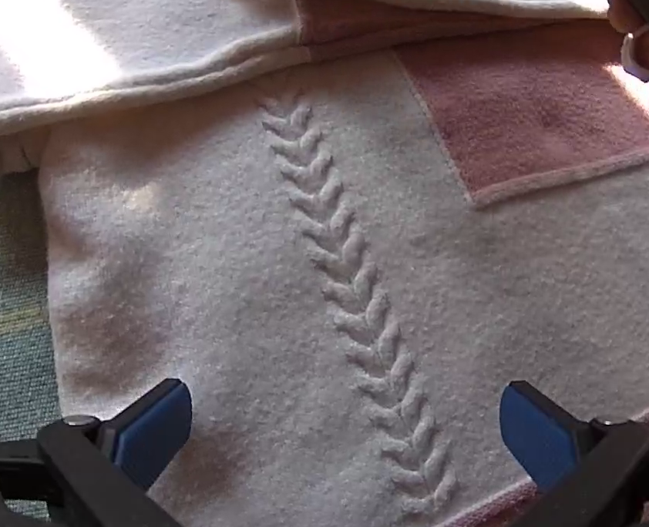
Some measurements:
Q: Tell me the distance from the viewpoint to the spot at 342,448. In centimeters, please. Just the number.
A: 16.9
Q: Which is closer to the camera if you compare the spot at 213,517 and the spot at 455,179?
A: spot at 213,517
Q: How far away from the viewer does the spot at 174,115 sit in centimeters? Just the number.
A: 19.8
Q: How much is the distance from the spot at 274,50 to the spot at 342,448 in centimeters? Just the number.
A: 14.4
Q: In this picture, how far from the camera is the spot at 206,28 in centimeters? Just the number.
A: 21.6
Q: Depth reading at the spot at 127,511 in centimeters? Just the number.
A: 7.1
Q: what depth is the spot at 274,50 at
In centimeters, please. Just the number.
A: 20.7
Q: Distance between the spot at 127,511 and the spot at 206,28 please
In centimeters, please. Just the number.
A: 19.5
